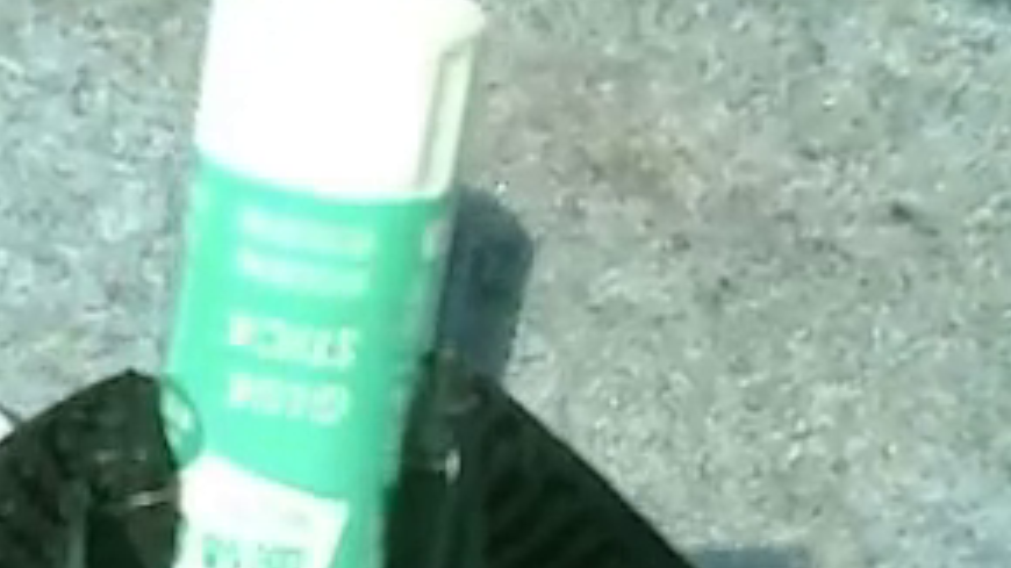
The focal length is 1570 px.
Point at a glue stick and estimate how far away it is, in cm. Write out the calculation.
Position in the image: (332, 95)
Endpoints: (175, 455), (393, 485)
Size in the image = √((393 - 175)² + (485 - 455)²) = 220 px
Physical size ≈ 1.7 cm
Depth = focal length × physical size / size in the image = 1570 × 1.7 / 220 = 12.1 cm
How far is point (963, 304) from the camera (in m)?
0.170
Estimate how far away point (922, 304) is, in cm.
17.0
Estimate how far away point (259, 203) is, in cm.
11.6
